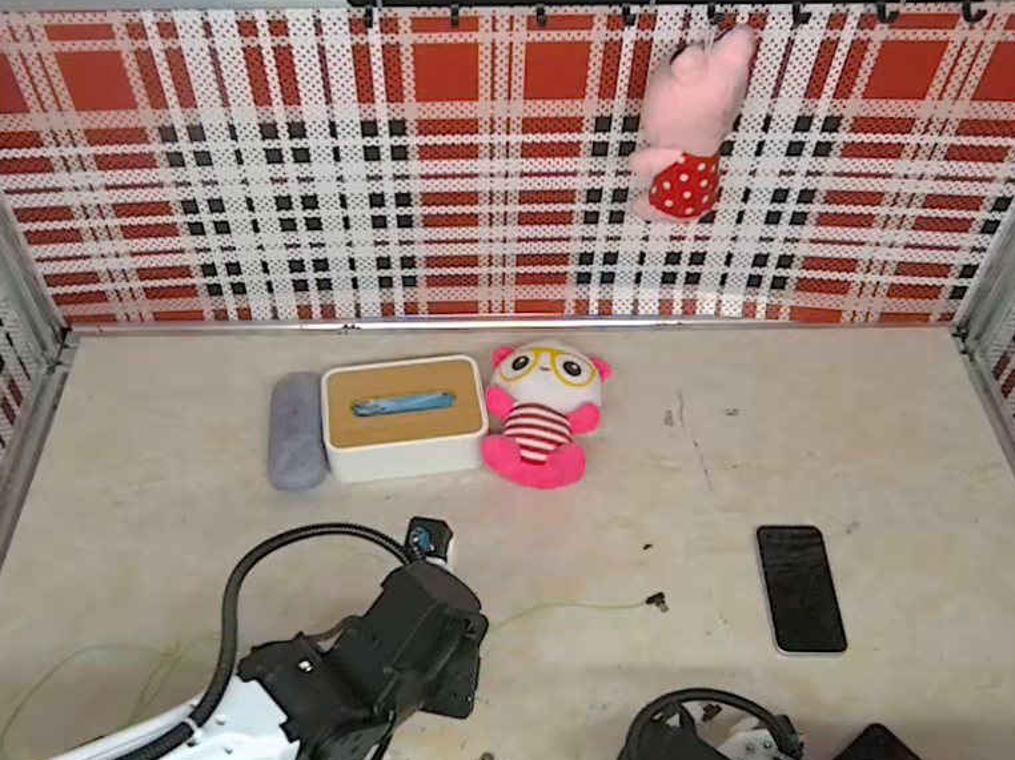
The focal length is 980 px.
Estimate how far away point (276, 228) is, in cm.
117.4
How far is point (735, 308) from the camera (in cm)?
127.7
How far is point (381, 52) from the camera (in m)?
0.992
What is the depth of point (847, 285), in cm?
124.8
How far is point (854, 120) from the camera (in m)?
1.065
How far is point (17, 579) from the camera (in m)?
1.022
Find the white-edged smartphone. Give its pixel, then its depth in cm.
(783, 550), 99.4 cm
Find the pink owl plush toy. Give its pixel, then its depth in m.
(546, 395), 1.081 m
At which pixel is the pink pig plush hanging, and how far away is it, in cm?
(693, 93), 92.7 cm
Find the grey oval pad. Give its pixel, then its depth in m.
(299, 459), 1.070 m
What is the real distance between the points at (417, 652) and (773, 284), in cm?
81.9
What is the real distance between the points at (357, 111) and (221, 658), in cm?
66.6
